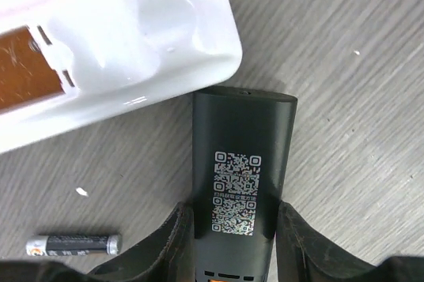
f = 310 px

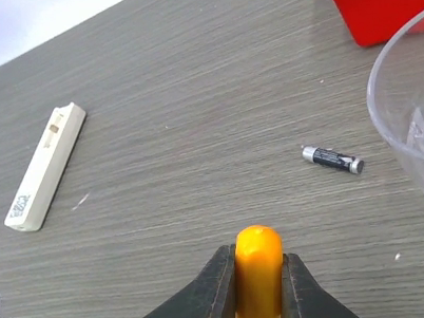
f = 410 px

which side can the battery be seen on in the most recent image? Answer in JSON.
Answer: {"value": "right"}
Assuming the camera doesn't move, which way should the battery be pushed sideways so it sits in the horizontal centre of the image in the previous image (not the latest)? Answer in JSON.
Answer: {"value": "right"}
